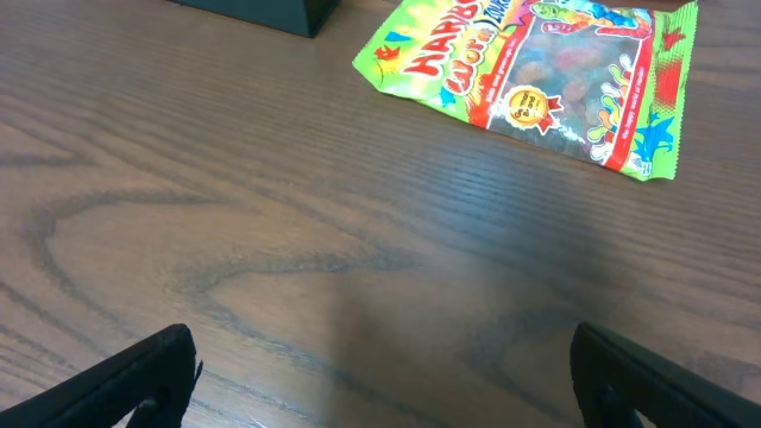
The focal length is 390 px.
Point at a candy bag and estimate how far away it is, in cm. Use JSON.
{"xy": [559, 71], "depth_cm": 22.3}
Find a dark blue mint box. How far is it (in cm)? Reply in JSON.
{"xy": [291, 19], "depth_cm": 25.8}
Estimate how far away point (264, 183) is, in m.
0.21
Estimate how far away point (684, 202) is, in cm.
21.0
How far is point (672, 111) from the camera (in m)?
0.21
